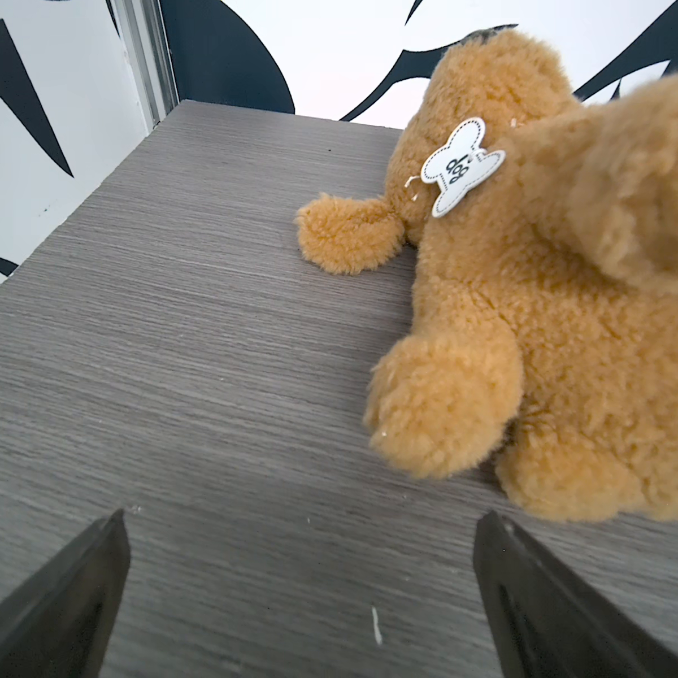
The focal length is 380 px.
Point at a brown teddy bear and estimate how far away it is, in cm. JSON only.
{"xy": [594, 352], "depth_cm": 13.0}
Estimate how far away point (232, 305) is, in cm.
23.3
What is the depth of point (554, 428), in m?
0.143
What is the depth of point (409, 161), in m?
0.221
